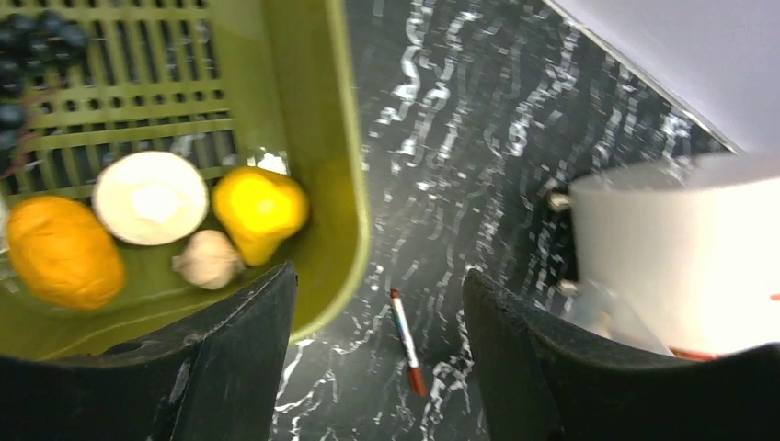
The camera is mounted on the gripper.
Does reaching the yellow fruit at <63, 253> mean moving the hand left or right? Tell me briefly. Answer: Left for the yellow fruit at <63, 253>.
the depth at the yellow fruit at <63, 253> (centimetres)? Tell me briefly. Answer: Depth: 26.5cm.
